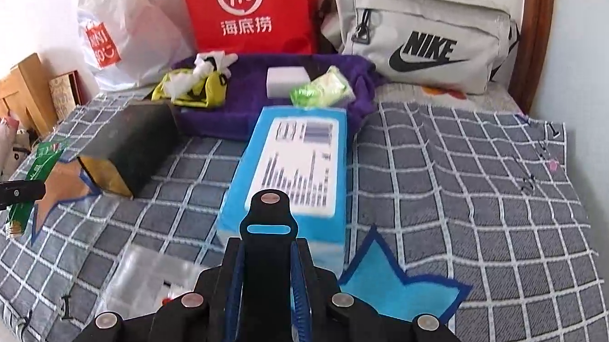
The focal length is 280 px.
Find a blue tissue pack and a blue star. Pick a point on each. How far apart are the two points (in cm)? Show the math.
Blue tissue pack: at (296, 151), depth ≈ 23.5 cm
Blue star: at (374, 277), depth ≈ 20.1 cm
Gap in the image plane ≈ 11.8 cm
Depth gap = 23.5 - 20.1 = 3.4 cm
Distance = sqrt(gap in the image plane^2 + depth gap^2) = sqrt(11.8^2 + 3.4^2) = 12.3 cm
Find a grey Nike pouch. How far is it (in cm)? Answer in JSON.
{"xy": [417, 39], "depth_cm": 36.5}
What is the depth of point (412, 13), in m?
0.35
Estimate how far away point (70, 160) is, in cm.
37.9
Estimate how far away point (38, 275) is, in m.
0.23
